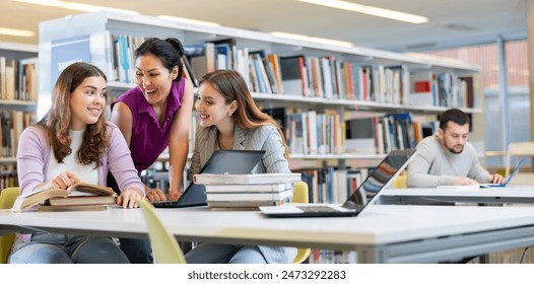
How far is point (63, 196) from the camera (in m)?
2.555
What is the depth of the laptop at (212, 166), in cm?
266.6
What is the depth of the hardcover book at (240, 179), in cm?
243.8
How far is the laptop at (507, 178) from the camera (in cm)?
448.8
